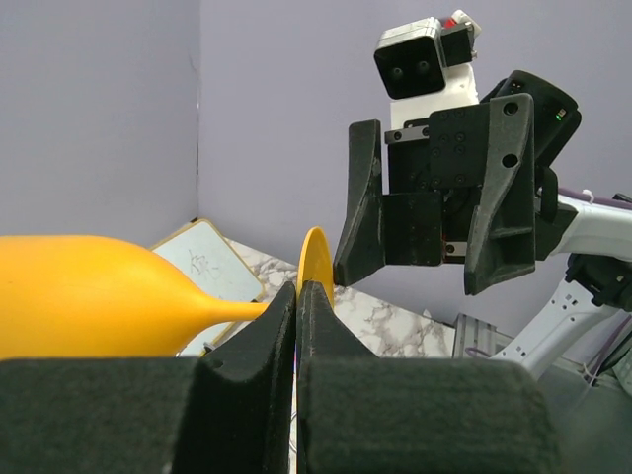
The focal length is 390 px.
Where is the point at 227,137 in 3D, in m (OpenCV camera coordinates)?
(-0.224, -0.255, 0.943)

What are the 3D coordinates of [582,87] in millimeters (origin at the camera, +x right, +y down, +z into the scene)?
(441, -260, 642)

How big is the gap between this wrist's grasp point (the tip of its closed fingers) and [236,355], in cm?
7.2

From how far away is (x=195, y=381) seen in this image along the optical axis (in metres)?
0.033

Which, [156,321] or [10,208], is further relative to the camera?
[10,208]

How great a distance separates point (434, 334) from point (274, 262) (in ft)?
1.387

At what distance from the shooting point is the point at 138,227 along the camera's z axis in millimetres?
884

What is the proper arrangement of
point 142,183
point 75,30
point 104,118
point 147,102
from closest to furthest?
point 75,30
point 104,118
point 147,102
point 142,183

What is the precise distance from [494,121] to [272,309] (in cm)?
17.7

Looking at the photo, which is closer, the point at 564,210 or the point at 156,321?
the point at 156,321

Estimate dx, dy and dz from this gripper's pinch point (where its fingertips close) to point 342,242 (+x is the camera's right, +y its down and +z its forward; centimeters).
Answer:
(2.0, -1.8, 6.3)

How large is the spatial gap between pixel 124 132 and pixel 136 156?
0.209ft

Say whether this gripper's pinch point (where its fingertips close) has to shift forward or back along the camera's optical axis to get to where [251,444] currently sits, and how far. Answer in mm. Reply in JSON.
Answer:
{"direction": "back", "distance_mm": 95}

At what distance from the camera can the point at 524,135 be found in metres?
0.205

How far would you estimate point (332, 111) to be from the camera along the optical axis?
0.819m

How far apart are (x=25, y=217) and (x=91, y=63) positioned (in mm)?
271

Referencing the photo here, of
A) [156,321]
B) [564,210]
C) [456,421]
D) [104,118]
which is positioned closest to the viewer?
[456,421]

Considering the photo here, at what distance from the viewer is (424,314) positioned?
96.5cm

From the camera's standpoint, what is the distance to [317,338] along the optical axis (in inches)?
3.49

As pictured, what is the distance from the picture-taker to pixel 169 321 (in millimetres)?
169

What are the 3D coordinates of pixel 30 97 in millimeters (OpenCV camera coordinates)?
(-420, -210, 555)

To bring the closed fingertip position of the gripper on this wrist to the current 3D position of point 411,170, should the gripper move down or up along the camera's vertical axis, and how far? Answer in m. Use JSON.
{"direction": "up", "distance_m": 0.069}

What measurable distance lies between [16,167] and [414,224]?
0.613 meters

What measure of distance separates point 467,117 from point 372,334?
0.665 metres

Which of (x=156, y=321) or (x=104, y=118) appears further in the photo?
(x=104, y=118)

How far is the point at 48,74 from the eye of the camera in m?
0.568

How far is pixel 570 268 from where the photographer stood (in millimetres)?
523
